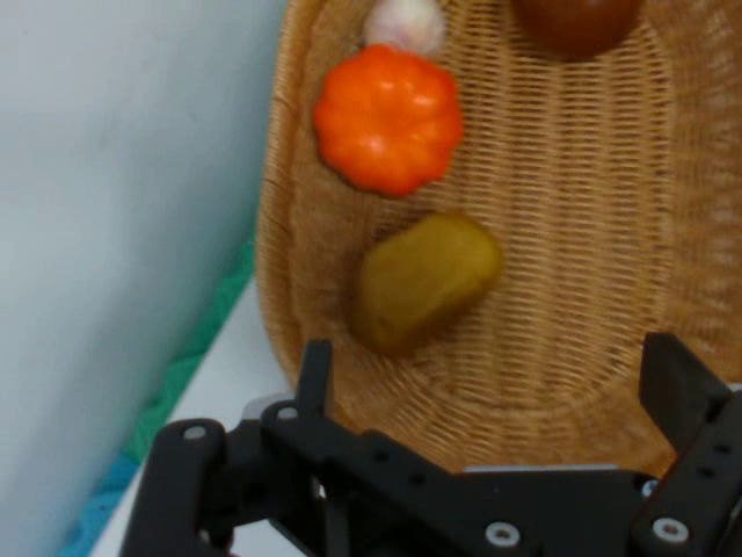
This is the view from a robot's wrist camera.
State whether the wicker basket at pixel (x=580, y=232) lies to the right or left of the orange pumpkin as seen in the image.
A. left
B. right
B. right
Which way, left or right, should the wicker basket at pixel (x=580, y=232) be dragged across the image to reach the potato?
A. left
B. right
A. left
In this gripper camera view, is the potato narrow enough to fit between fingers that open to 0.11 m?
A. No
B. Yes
B. Yes
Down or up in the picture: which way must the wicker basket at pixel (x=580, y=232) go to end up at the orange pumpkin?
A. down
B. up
B. up
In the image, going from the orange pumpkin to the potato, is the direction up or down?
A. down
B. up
A. down
